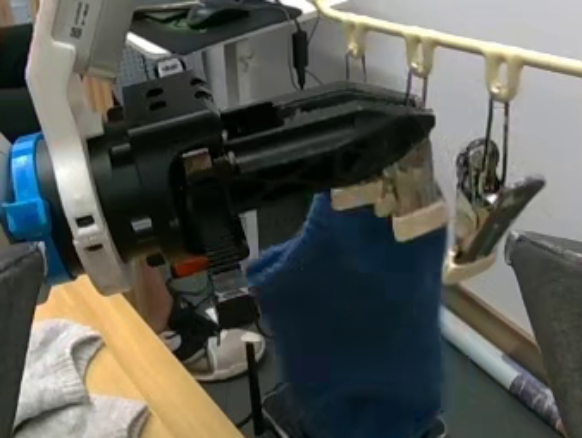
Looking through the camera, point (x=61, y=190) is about 203 mm away.
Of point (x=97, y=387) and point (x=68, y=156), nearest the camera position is point (x=68, y=156).
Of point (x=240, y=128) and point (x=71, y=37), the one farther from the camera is point (x=240, y=128).
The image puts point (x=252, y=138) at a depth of 215 mm.
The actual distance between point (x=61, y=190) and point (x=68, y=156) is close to 11 mm.
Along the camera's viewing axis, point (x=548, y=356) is 103 mm out.
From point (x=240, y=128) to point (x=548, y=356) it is 140 mm.
